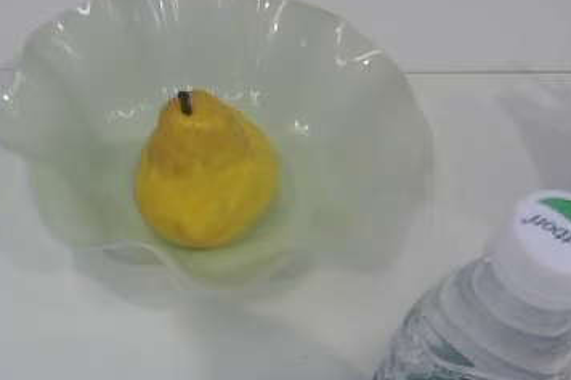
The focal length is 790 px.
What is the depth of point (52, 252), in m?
0.40
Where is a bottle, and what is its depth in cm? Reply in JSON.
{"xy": [478, 364], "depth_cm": 24.3}
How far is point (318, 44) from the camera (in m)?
0.45
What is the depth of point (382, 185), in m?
0.41
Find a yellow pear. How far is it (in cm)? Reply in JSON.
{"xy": [210, 167], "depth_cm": 36.5}
